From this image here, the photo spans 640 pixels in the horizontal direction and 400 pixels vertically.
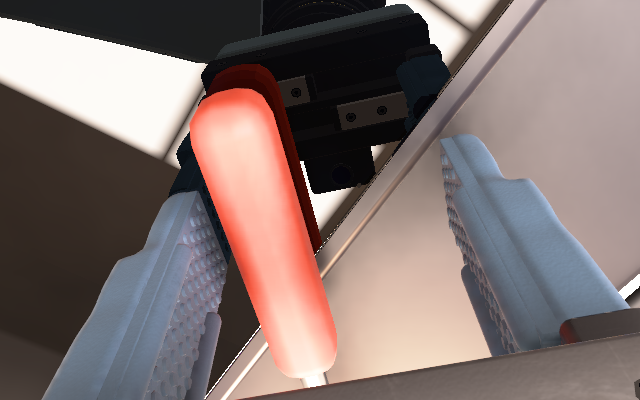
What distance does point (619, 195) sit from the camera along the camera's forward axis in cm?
16.5

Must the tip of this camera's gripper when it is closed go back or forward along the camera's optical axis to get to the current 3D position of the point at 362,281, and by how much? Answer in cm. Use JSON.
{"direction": "forward", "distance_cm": 2.8}

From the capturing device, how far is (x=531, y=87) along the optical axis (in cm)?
14.7

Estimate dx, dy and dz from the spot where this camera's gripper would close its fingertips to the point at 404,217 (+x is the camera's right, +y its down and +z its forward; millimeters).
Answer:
(25, 4, 15)

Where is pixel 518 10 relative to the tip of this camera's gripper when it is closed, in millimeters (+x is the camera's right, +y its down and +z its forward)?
(47, -48, -24)

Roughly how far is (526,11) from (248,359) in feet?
0.461

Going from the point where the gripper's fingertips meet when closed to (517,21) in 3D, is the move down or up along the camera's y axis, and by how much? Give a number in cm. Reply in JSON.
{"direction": "up", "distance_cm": 4.6}

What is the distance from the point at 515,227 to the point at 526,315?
23mm

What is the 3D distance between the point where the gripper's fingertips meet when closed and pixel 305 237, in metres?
0.015

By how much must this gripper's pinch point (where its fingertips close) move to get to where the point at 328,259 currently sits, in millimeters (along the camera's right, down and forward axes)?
(1, 17, 13)

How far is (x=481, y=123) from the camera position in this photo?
0.501 ft

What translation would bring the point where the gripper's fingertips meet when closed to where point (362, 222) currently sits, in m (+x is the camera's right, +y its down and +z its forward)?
(0.011, 0.005, 0.007)

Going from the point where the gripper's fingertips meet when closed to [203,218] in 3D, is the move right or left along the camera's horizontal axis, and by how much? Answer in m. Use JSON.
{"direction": "left", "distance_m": 0.034}

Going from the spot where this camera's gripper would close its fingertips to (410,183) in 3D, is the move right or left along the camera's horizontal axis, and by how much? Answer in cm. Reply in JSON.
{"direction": "right", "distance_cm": 2.6}

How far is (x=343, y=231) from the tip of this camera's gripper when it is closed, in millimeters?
12

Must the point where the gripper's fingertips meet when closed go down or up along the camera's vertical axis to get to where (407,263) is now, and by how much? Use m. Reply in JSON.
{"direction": "down", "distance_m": 0.019}

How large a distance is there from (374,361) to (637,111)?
0.398ft

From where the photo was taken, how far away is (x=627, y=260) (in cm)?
17.7

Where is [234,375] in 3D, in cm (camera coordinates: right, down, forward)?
(-3.1, 6.4, 19.2)

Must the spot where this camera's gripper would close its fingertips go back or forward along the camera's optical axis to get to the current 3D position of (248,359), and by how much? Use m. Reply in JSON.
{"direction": "forward", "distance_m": 0.035}
